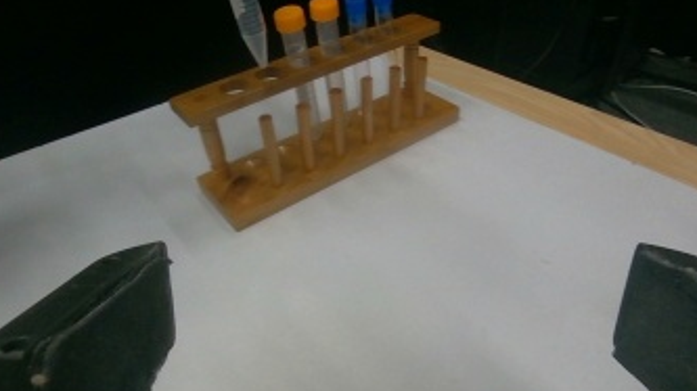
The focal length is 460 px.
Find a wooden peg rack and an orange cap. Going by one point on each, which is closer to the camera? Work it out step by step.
Wooden peg rack: pixel (260, 185), depth ~ 35.9 cm
Orange cap: pixel (289, 19), depth ~ 31.7 cm
Depths: 31.7 < 35.9
Closer to the camera: orange cap
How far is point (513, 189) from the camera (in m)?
0.358
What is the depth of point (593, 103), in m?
1.620
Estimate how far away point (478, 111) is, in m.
0.449
